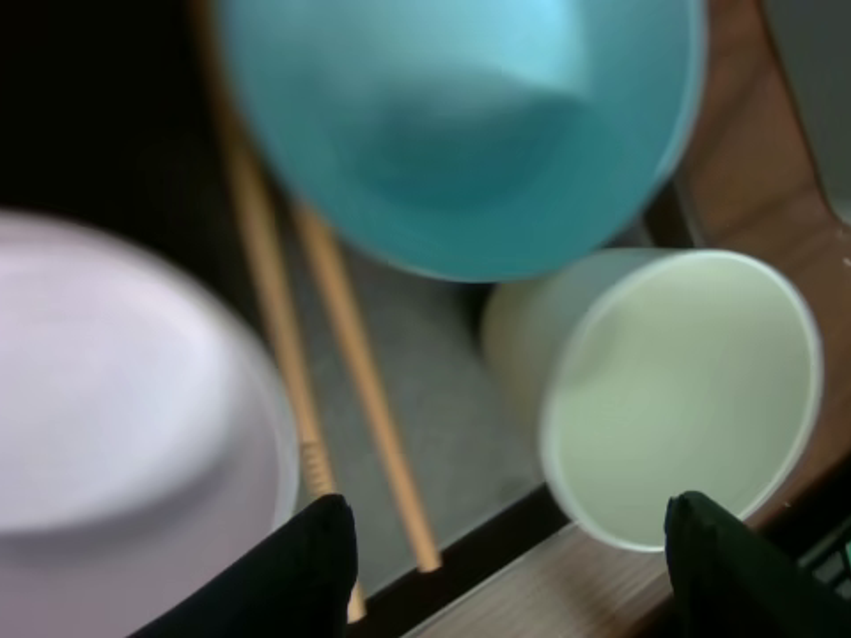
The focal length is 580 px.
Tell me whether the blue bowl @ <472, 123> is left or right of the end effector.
left
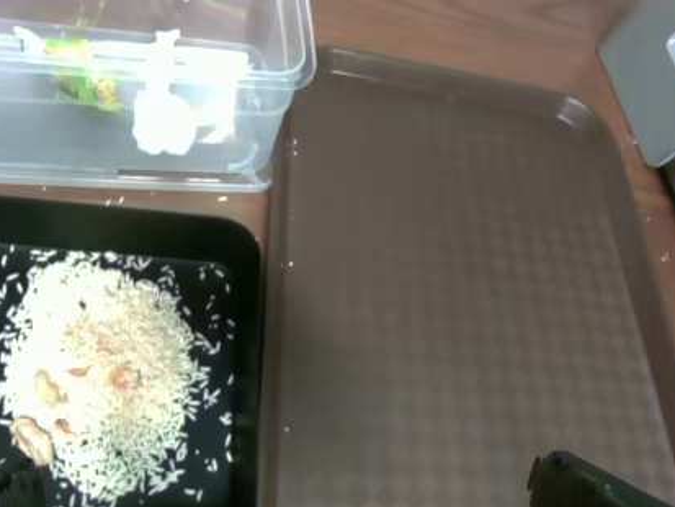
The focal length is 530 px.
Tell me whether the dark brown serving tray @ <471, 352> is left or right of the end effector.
right
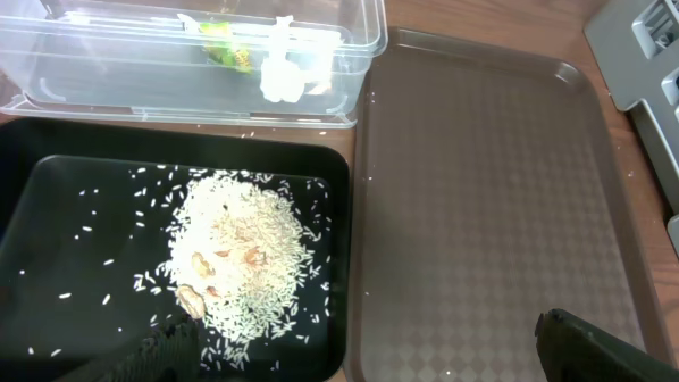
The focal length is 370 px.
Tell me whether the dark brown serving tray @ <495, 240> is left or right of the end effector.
right
